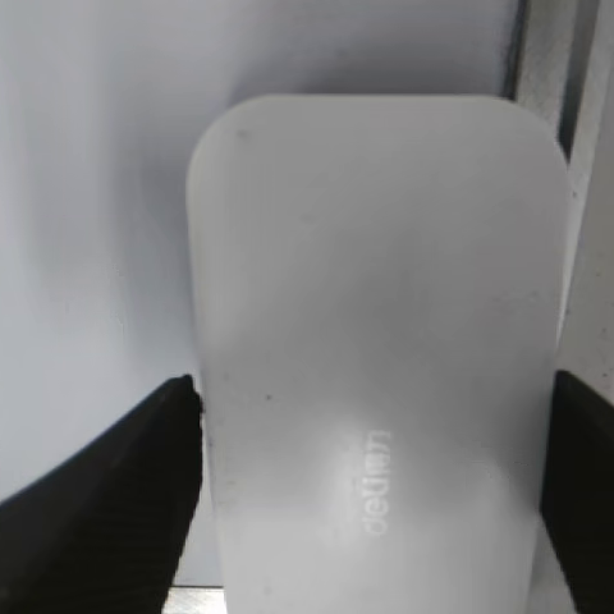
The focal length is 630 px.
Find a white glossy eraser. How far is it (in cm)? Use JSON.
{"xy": [376, 320], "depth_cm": 10.1}
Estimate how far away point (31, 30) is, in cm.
12.1
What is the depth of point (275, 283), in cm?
10.0
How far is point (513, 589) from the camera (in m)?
0.115
